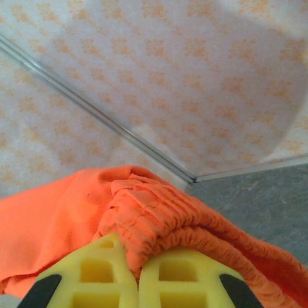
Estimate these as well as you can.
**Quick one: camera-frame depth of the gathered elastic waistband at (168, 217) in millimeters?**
Approximately 74 millimeters

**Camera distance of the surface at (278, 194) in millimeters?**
Approximately 669 millimeters

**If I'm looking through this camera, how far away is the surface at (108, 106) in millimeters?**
Approximately 834 millimeters

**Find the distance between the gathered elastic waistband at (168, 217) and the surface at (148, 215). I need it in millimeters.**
Approximately 6 millimeters

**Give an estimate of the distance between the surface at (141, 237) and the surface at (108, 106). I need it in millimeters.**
Approximately 800 millimeters

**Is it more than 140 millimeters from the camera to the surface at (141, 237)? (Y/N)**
N

